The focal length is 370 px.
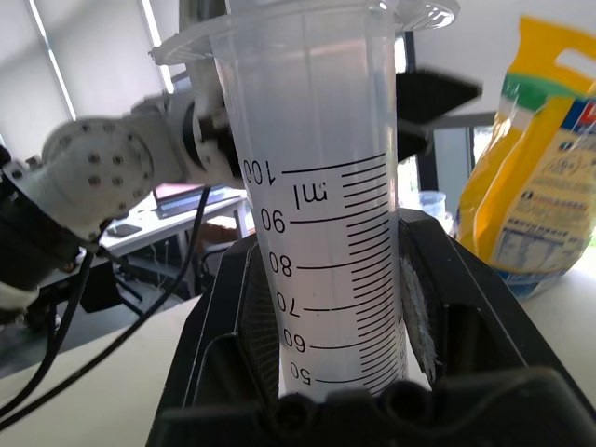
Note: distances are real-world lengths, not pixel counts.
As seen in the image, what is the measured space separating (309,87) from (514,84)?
0.31 m

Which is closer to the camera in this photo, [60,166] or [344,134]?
[344,134]

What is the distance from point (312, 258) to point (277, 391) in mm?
27

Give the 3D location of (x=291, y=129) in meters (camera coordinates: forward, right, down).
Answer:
(0.067, -0.001, -0.017)

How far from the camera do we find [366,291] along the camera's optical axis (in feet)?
0.26

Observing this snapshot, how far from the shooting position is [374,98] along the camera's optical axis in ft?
0.23

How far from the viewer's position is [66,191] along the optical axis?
207mm

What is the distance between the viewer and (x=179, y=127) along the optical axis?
0.22m

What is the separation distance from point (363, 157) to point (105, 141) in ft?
0.62

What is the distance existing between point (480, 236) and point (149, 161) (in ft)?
1.01

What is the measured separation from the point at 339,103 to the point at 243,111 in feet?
0.06

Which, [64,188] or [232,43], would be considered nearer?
[232,43]

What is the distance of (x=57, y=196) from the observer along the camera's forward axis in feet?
0.68

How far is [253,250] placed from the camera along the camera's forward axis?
8.3 centimetres

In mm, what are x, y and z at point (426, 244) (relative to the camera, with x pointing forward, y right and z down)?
(74, 26, 4)

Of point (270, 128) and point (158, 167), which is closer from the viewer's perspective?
point (270, 128)

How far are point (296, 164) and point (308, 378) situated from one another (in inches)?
2.02

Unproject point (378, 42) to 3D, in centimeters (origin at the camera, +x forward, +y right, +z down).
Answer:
(6.7, 1.6, -3.3)

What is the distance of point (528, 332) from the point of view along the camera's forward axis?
6.4 centimetres

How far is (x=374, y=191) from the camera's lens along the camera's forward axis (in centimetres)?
7.2

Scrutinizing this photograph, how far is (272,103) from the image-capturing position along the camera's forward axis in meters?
0.07
